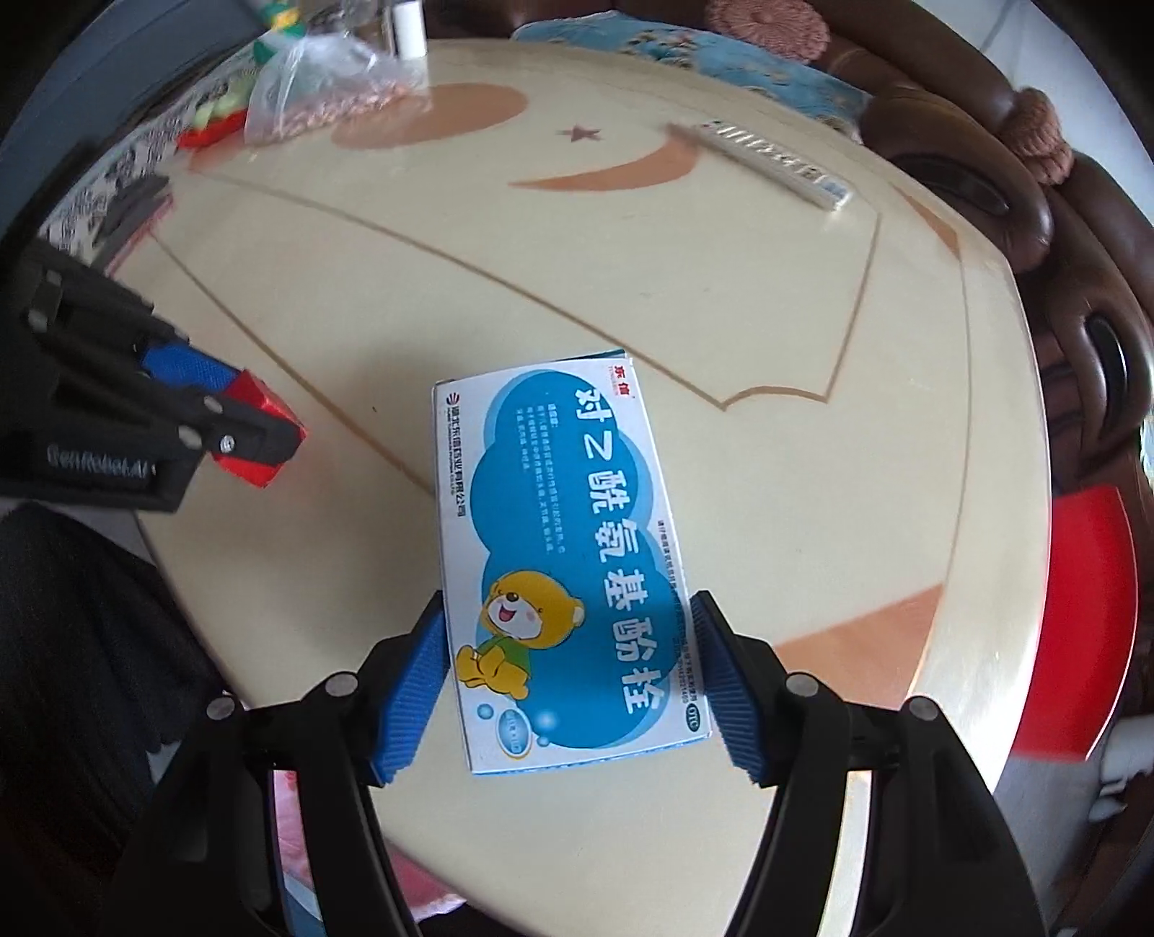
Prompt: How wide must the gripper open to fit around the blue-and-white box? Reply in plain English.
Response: 0.059 m, roughly.

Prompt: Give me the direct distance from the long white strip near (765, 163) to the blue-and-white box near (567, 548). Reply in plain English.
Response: Looks like 0.353 m.

